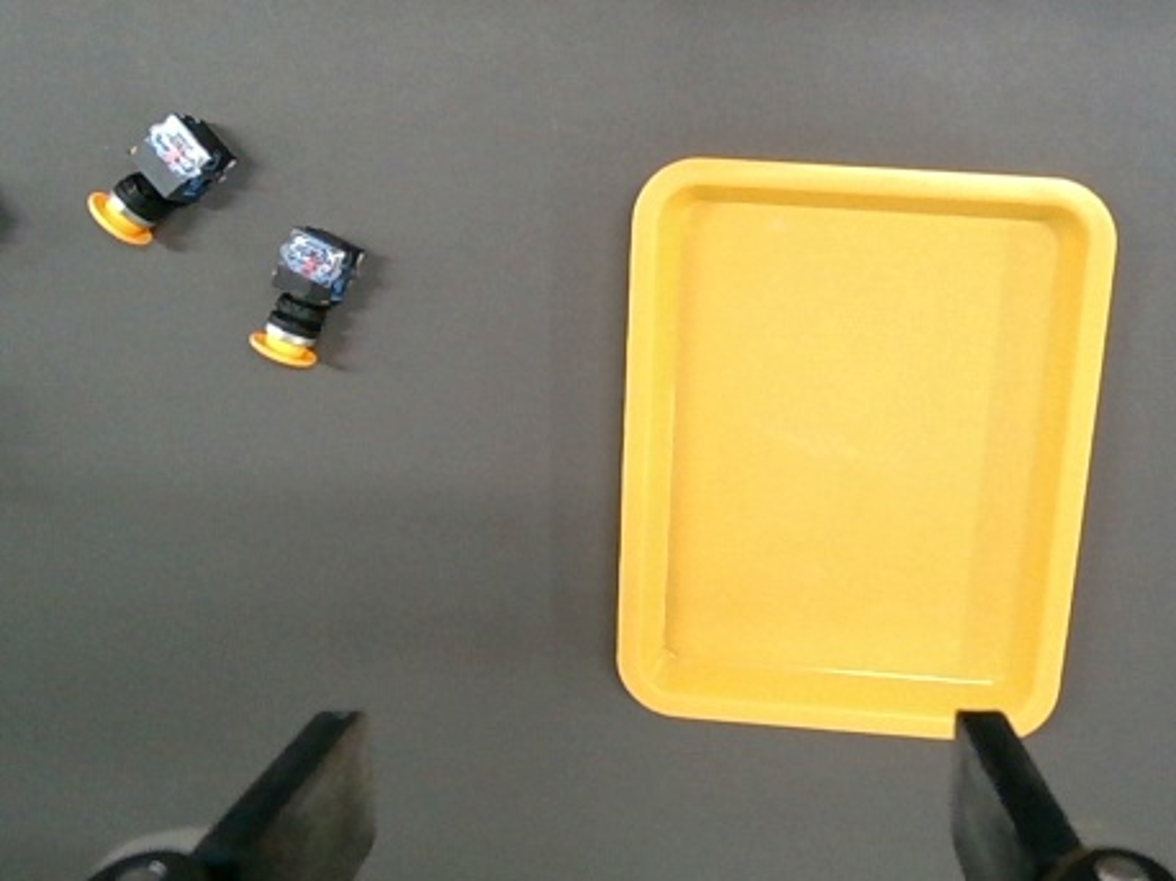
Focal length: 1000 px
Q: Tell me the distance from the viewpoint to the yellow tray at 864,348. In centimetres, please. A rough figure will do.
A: Its depth is about 58 cm.
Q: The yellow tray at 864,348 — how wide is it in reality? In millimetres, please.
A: Probably around 266 mm.
